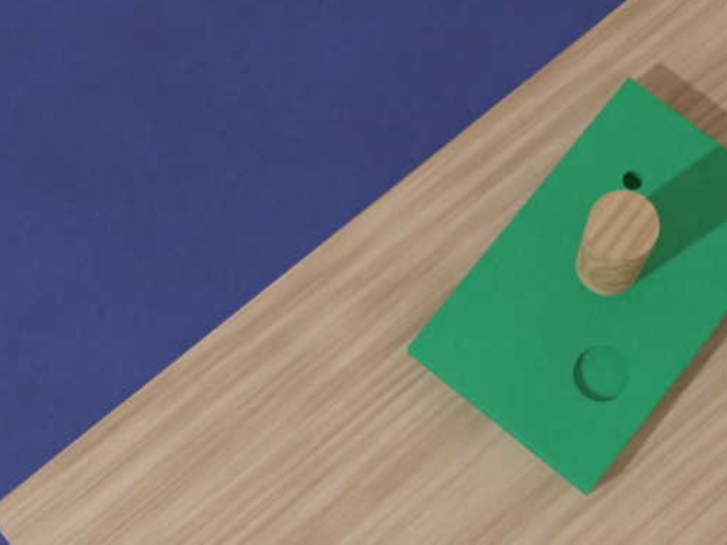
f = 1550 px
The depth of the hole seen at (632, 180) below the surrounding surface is 0.4 inches.
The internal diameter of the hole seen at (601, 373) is 0.8 inches.
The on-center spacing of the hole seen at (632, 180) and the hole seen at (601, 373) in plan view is 2.7 inches.
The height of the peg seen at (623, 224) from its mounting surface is 2.2 inches.
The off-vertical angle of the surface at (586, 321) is 90 degrees.
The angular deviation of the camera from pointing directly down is 13 degrees.
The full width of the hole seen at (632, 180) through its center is 0.3 inches.
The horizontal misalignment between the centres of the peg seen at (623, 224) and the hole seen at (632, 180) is 1.2 inches.
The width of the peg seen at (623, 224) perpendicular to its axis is 0.9 inches.
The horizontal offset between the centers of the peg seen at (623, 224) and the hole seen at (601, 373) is 1.5 inches.
